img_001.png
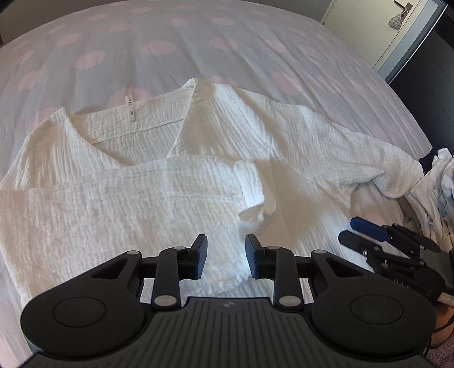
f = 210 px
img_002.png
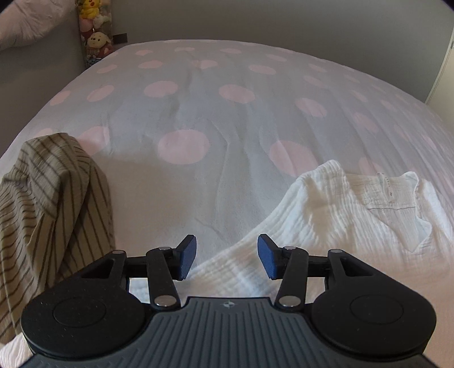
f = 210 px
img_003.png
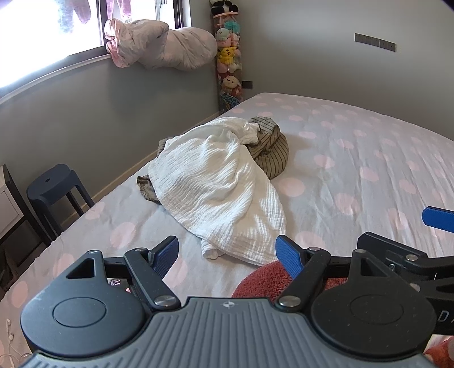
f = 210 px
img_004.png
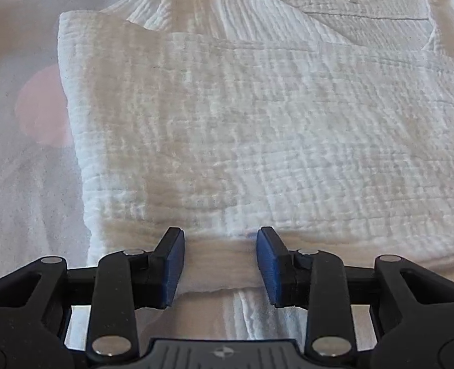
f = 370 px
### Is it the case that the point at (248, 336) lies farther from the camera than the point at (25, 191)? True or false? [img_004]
False

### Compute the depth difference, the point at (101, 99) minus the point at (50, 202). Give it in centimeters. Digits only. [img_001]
8.5

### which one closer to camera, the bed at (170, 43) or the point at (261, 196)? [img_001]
point at (261, 196)

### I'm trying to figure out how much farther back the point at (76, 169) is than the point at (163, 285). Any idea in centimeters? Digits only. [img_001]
13.6

